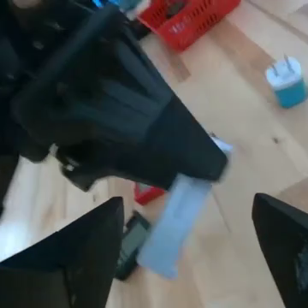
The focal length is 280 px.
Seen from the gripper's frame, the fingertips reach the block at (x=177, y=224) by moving 0.5 centimeters left, 1.6 centimeters down and 1.0 centimeters forward.
